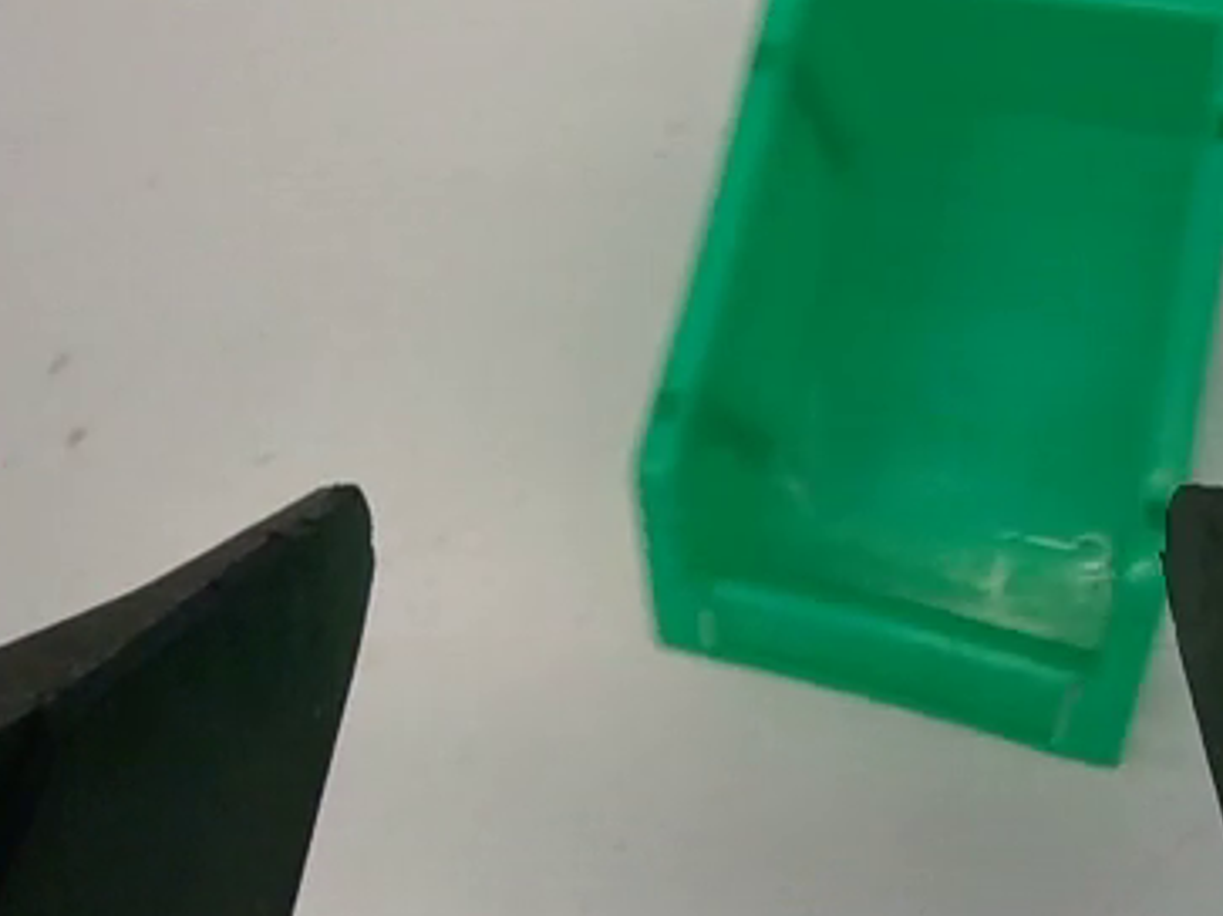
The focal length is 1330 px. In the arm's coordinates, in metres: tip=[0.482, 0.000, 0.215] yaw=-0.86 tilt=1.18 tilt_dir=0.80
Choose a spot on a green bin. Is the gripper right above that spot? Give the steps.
Green bin: at (914, 459)
Spot straight below the gripper: (931, 611)
Offset right in the image ≈ -0.007 m
Offset up in the image ≈ 0.043 m
Image right, in the arm's axes = (cos(yaw), sin(yaw)) = (cos(-0.86), sin(-0.86)) = (0.652, -0.758)
Image up, in the arm's axes = (-sin(yaw), cos(yaw)) = (0.758, 0.652)
Move = offset right * image right + offset up * image up = -0.007 * (0.652, -0.758) + 0.043 * (0.758, 0.652) = (0.028, 0.033) m
New position = tip + move = (0.482, 0.000) + (0.028, 0.033) = (0.510, 0.033) m
Distance to move = sqrt(0.028^2 + 0.033^2) = 0.043 m
Lined up (within 0.02 m)? 0.043 >= 0.02, so no
